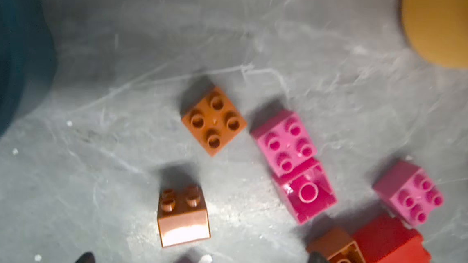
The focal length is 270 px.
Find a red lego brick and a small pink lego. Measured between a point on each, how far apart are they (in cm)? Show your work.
Red lego brick: pixel (398, 258), depth ≈ 19.5 cm
Small pink lego: pixel (403, 188), depth ≈ 20.2 cm
Difference in the image plane ≈ 4.6 cm
Depth difference = 20.2 − 19.5 = 0.7 cm
Straight-line distance = √(difference in the image plane² + depth difference²) = √(4.6² + 0.7²) = 4.7 cm
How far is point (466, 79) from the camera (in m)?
0.216
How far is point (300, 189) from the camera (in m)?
0.188
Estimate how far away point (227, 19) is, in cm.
18.9
